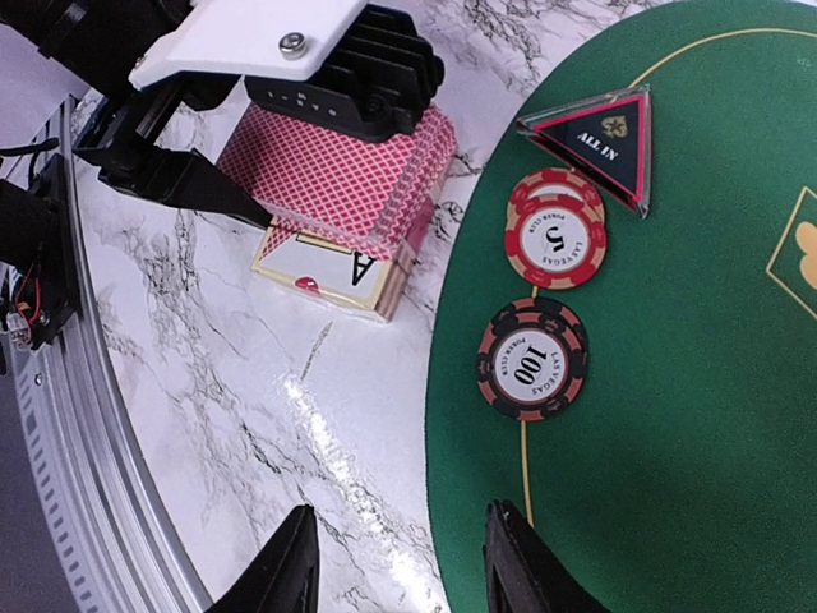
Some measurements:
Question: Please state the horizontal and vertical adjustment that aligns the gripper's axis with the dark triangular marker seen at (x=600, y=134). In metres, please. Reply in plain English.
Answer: To line the gripper up with the dark triangular marker seen at (x=600, y=134) in its own frame, it should move 0.089m right and 0.080m up.

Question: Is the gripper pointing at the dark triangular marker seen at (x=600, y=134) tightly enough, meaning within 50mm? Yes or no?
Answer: No.

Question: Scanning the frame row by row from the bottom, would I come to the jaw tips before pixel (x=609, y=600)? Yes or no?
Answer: No.

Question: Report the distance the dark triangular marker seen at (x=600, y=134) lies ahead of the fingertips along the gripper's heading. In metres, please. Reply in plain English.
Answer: The remaining forward travel before the fingers are even with the dark triangular marker seen at (x=600, y=134) is 0.124m.

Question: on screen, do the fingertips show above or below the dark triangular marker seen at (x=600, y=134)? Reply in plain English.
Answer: The fingertips appear below the dark triangular marker seen at (x=600, y=134) in the photo.

